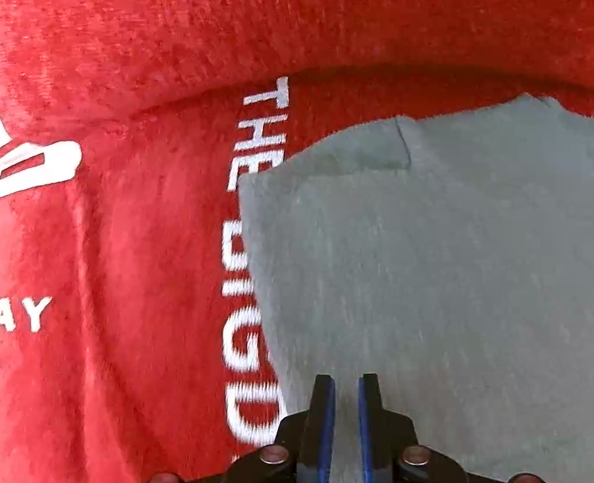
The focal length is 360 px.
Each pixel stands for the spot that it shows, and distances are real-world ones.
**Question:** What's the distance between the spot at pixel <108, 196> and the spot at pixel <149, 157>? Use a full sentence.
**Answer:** Measured in 3D, the distance from the spot at pixel <108, 196> to the spot at pixel <149, 157> is 4.4 centimeters.

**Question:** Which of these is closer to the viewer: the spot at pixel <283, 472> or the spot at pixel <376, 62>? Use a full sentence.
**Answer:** In this photo, of the spot at pixel <283, 472> and the spot at pixel <376, 62>, the one closer to the camera is the spot at pixel <283, 472>.

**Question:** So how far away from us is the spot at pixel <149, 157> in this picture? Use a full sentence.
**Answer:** Measured from the camera, the spot at pixel <149, 157> is 25.0 centimeters away.

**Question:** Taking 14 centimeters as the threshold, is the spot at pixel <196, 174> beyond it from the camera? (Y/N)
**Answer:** Y

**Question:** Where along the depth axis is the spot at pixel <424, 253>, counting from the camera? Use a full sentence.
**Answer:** The distance between the lens and the spot at pixel <424, 253> is 14.9 centimeters.

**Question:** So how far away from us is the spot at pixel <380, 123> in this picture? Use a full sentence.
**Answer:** From the viewpoint of this photo, the spot at pixel <380, 123> is 19.6 centimeters away.

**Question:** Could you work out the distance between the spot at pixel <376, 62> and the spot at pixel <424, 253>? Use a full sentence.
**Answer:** The spot at pixel <424, 253> lies at a distance from the spot at pixel <376, 62> of about 11.7 centimeters.

